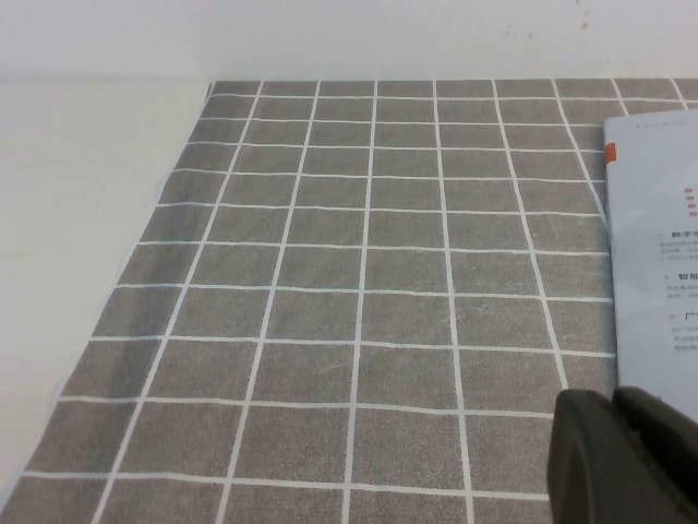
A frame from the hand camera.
Prompt: What distance separates the surface at (343, 235) from the camera? (Unit: mm) Tell me briefly.
Response: The depth of the surface at (343, 235) is 425 mm.

Prompt: Taking depth into account, what's the distance between the surface at (214, 28) and the surface at (660, 120)? (Unit: mm) Use a full sentence.
Response: The vector from the surface at (214, 28) to the surface at (660, 120) has a length of 381 mm.

Prompt: Determine the distance from the surface at (92, 432) to the surface at (544, 286). (Unit: mm) Use a full sentence.
Response: The segment joining the surface at (92, 432) and the surface at (544, 286) has a length of 254 mm.

Prompt: Depth of the surface at (660, 120) from the viewer? (Unit: mm) Use a full sentence.
Response: The estimated depth of the surface at (660, 120) from the camera is 526 mm.

